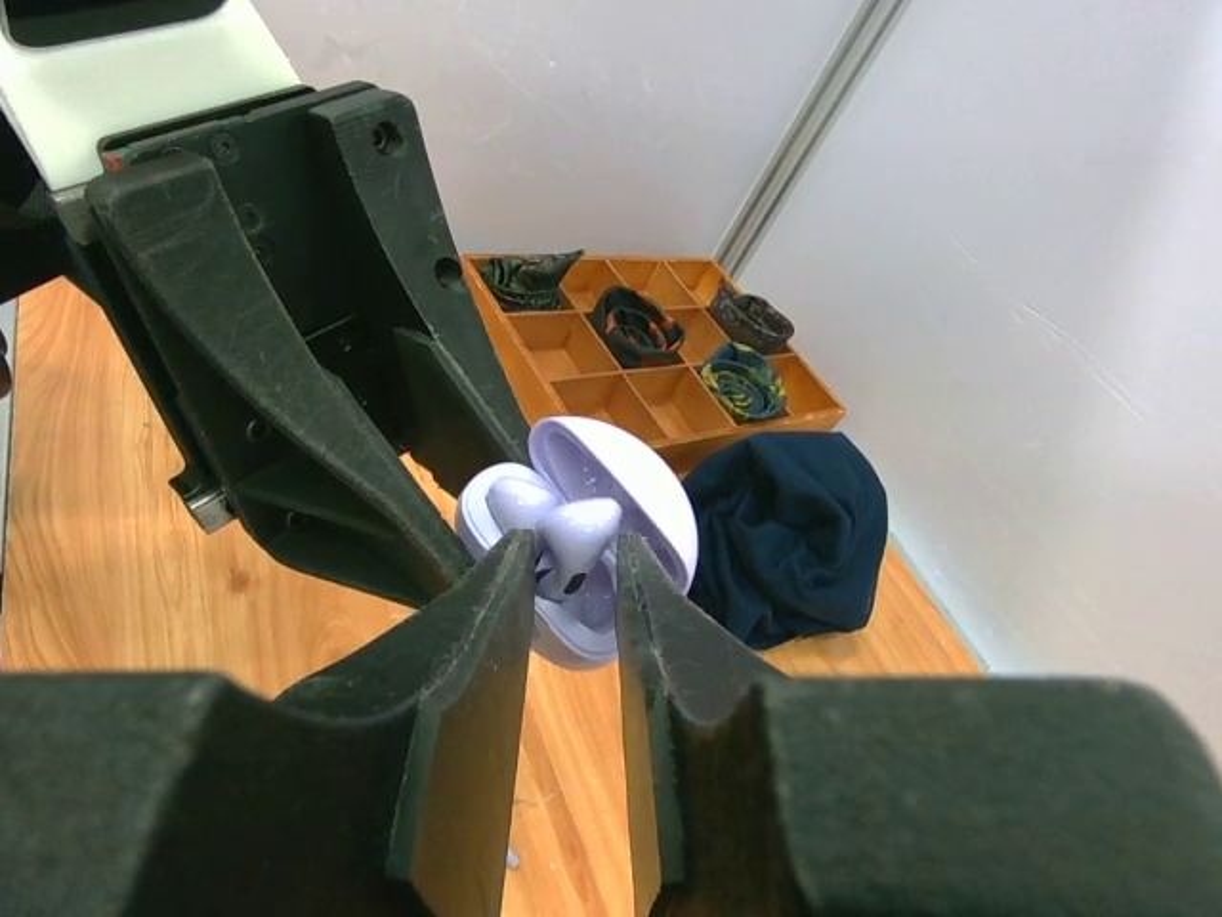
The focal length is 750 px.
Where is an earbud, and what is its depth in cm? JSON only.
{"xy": [579, 530], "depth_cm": 14.5}
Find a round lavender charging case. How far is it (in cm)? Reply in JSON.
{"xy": [583, 457], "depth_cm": 15.5}
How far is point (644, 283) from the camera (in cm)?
85.1
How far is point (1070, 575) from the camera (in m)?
0.636
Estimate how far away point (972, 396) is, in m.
0.703
